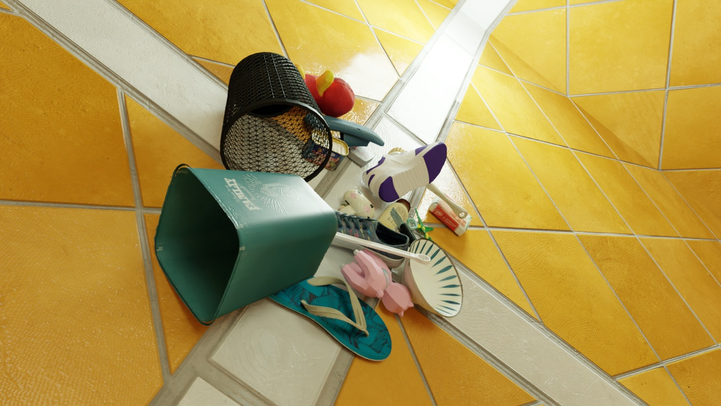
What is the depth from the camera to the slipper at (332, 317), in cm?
94.1
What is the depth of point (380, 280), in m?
0.983
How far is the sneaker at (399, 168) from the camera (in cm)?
129.4
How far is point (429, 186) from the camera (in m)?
1.317
